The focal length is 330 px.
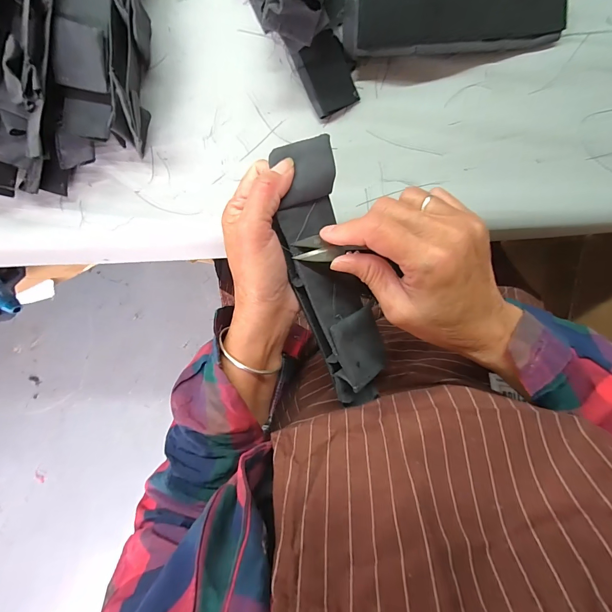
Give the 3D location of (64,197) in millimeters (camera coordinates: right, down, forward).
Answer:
(-273, -124, 362)

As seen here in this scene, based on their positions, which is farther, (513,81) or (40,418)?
(40,418)

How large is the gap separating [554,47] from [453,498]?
1.268 feet

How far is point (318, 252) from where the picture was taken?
22.7 centimetres

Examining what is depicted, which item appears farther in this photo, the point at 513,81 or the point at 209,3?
the point at 209,3

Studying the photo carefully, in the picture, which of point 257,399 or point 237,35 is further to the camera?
point 237,35

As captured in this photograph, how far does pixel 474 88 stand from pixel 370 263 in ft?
0.765

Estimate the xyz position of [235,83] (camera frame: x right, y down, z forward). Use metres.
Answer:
(-0.074, -0.235, 0.329)

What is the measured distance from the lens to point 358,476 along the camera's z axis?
187mm

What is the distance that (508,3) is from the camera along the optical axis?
10.60 inches

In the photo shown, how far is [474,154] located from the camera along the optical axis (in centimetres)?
30.6

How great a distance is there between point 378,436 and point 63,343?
1.394 m

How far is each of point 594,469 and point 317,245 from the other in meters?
0.194

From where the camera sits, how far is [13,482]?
1.330m

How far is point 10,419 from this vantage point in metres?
1.278

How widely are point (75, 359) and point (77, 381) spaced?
86 millimetres

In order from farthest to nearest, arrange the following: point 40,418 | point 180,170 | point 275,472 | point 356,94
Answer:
point 40,418 → point 180,170 → point 356,94 → point 275,472

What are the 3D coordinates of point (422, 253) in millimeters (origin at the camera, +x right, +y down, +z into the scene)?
(65, -30, 179)

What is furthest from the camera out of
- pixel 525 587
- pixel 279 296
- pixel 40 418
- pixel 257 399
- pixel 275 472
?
pixel 40 418

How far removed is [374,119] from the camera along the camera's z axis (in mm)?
316

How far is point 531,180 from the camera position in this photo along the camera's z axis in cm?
30.7

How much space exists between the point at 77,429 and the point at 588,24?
1713 millimetres

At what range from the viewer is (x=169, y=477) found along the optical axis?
0.846 feet
